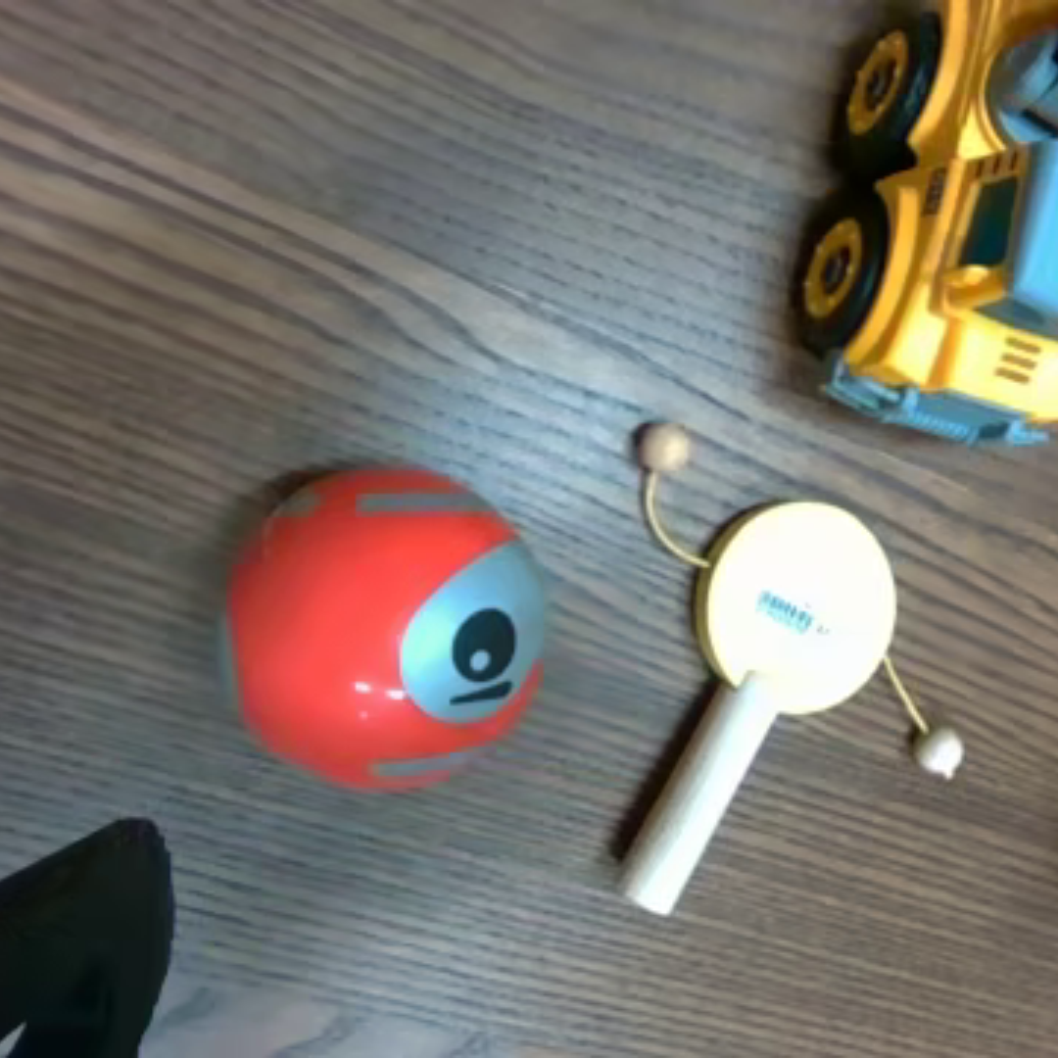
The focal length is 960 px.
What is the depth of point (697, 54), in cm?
21.6
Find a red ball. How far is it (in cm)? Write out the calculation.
Pixel: (386, 601)
Edges: (227, 628), (542, 628)
Size in the image = 542 − 227 = 315 px
True size ≈ 5.2 cm
Depth = focal length × true size / size in the image = 960 × 5.2 / 315 = 15.8 cm
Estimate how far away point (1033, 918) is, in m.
0.270
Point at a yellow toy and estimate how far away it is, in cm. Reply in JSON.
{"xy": [1000, 265], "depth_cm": 17.6}
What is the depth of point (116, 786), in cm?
19.7
